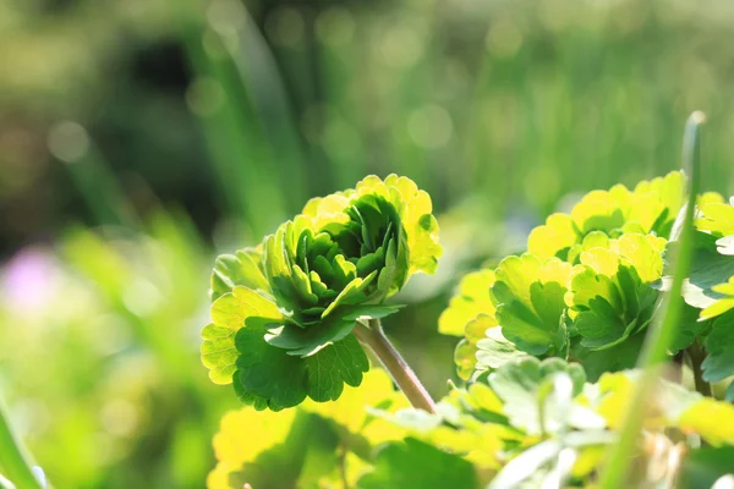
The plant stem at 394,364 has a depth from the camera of 0.25 meters.
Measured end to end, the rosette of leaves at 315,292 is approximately 0.05 meters.
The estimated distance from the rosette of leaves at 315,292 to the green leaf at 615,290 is 0.05 meters.
